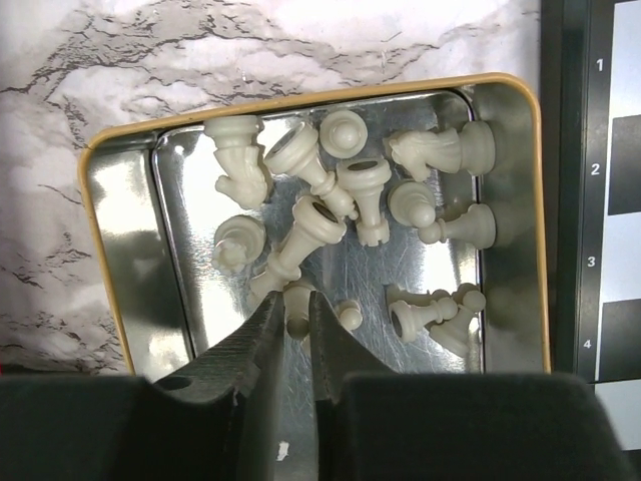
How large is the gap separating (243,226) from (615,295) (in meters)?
0.133

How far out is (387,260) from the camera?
16.4 cm

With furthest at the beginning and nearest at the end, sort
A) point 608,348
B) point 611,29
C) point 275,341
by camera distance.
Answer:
1. point 608,348
2. point 611,29
3. point 275,341

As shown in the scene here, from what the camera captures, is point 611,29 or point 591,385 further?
point 591,385

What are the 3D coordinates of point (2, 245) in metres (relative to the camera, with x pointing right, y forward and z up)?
(-0.123, 0.165, -0.002)

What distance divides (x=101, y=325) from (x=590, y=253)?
0.185m

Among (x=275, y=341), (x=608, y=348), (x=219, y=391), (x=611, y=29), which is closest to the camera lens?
(x=219, y=391)

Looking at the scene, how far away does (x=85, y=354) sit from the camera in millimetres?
177

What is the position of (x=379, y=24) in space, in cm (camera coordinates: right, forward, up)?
(2.0, 14.5, 7.2)

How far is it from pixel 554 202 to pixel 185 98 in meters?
0.132

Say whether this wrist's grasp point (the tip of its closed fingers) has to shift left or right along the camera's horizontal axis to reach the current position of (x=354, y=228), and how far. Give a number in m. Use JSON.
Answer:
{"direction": "right", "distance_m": 0.021}

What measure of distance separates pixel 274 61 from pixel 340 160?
4.0 cm

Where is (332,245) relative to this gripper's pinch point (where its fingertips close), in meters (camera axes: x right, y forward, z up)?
(0.013, 0.013, 0.019)

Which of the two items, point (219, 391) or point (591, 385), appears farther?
point (591, 385)

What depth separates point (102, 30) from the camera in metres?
0.145

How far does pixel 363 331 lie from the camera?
0.563ft

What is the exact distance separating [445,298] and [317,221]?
6.0cm

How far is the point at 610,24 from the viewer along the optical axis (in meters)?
0.130

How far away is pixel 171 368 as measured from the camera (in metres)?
0.164

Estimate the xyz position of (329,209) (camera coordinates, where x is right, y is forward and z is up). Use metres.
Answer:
(0.003, 0.151, 0.011)

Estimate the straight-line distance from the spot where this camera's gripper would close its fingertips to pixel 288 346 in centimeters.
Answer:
3.3

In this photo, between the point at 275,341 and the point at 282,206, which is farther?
the point at 282,206

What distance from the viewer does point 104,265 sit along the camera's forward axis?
0.370ft

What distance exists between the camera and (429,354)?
0.174 m

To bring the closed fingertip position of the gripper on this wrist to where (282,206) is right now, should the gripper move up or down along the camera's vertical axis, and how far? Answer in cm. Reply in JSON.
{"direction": "up", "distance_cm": 3.3}

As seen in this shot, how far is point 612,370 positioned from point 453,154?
0.102 meters

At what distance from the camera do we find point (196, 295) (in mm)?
166
